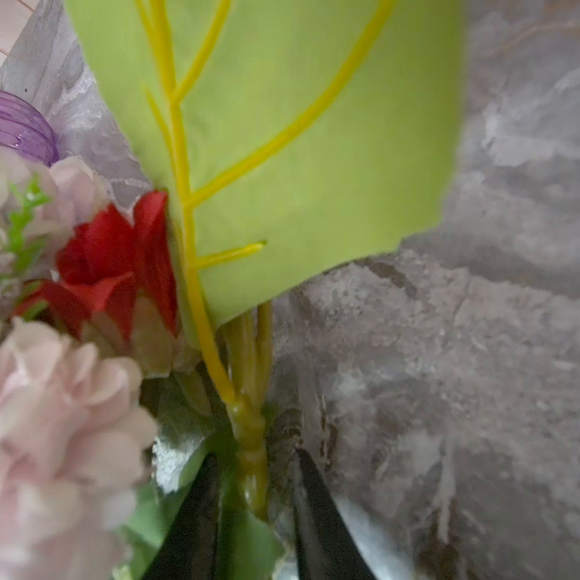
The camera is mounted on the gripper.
[request] What is the projected distance from the fingertips to the large leaf at (210, 71) along the approach direction? Tell me briefly.
[reply] Approx. 0.6 cm.
[request] how much to nudge the hand left or right for the large leaf at (210, 71)
Answer in a sentence.
[reply] It comes to 1.4 cm to the left.
